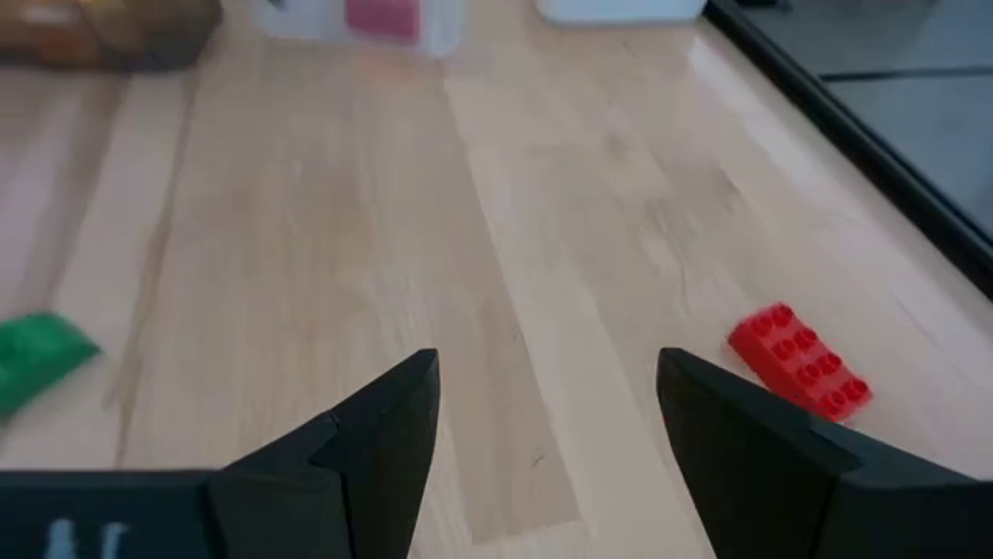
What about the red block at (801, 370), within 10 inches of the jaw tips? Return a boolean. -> true
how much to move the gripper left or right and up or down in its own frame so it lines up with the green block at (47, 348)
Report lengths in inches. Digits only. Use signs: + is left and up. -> (8.0, -1.8)
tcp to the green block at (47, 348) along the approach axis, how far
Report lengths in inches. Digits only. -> 3.7
